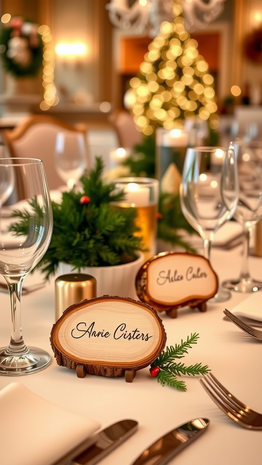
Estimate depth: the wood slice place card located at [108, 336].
Around 81.7 cm

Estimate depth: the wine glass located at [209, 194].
Around 101.8 cm

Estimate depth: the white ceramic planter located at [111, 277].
Around 97.0 cm

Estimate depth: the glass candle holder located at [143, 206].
Around 110.4 cm

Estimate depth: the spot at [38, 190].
Around 82.2 cm

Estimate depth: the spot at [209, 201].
Around 103.2 cm

